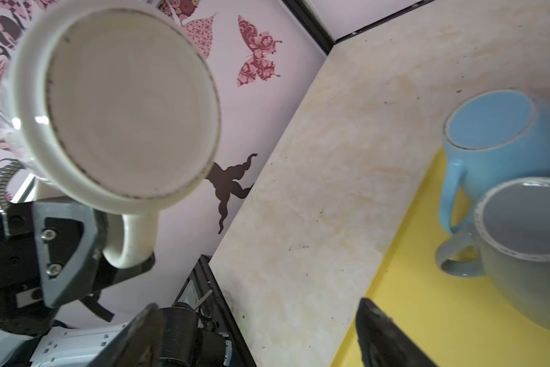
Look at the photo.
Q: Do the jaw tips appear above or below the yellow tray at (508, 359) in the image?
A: above
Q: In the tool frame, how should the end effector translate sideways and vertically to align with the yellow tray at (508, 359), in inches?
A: 7.9 in to the right / 4.8 in down
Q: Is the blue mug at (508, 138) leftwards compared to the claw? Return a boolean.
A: false
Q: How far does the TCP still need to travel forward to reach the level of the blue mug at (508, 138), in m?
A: 0.105 m
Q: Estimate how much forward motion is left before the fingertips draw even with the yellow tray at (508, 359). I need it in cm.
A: 4.7 cm
